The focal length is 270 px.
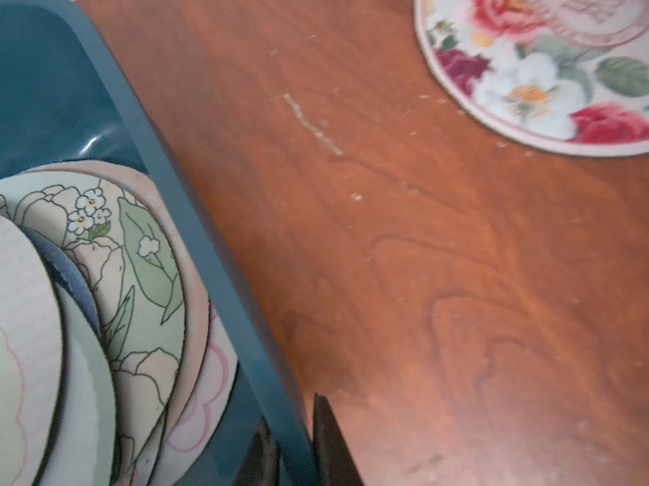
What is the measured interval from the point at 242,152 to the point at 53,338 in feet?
0.419

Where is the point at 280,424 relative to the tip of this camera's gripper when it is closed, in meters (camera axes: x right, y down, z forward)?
(-0.002, -0.010, -0.027)

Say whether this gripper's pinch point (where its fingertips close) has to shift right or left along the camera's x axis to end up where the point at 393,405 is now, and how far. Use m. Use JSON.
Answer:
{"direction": "right", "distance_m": 0.042}

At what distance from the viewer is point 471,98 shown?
0.163 meters

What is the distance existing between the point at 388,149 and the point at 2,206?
0.712 feet

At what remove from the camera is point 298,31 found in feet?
0.589

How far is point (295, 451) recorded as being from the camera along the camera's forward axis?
0.217 feet

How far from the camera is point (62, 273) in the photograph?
0.407ft

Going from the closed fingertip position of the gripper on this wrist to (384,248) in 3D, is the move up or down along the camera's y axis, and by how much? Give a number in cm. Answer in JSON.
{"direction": "up", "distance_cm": 4.9}

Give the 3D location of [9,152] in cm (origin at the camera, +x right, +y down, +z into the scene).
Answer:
(-18.7, -5.1, 14.5)

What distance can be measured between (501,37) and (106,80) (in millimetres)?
202

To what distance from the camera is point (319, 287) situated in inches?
5.84

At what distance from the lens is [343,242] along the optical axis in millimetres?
152

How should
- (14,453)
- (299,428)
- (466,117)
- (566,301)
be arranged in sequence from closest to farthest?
(299,428), (14,453), (566,301), (466,117)

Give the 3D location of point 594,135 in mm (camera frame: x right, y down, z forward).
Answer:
(137, -52, 155)

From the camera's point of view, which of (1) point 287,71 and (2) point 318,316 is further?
(1) point 287,71

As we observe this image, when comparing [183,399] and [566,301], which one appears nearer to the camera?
[183,399]

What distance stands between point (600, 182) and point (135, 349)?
24.3cm

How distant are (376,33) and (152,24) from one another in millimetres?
158

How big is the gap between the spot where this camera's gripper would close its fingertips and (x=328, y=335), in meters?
0.051

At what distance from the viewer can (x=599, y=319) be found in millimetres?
140

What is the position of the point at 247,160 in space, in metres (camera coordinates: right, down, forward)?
(-0.048, -0.047, 0.165)

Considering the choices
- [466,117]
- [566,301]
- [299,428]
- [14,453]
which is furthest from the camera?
[466,117]

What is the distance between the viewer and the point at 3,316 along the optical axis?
0.110 m

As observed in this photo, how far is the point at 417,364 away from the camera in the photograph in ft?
0.457

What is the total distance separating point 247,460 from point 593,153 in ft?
0.661

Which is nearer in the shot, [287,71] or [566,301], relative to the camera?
[566,301]
